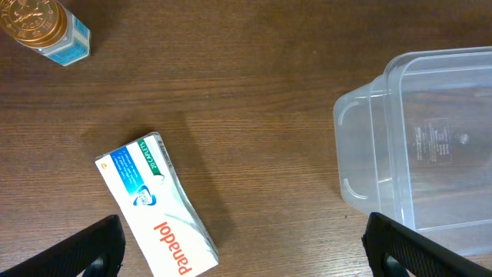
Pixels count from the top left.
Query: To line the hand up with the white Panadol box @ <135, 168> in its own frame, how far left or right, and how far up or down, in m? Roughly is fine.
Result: Move 0.08 meters to the left and 0.03 meters down.
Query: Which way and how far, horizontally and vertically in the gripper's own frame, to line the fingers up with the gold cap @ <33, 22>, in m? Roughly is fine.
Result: Aligning the claw with the gold cap @ <33, 22> in the tool frame takes 0.15 meters to the left and 0.07 meters up.
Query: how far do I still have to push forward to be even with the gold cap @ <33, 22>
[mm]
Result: Close to 116 millimeters.
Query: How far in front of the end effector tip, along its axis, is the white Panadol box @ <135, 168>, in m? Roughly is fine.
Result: 0.09 meters forward.
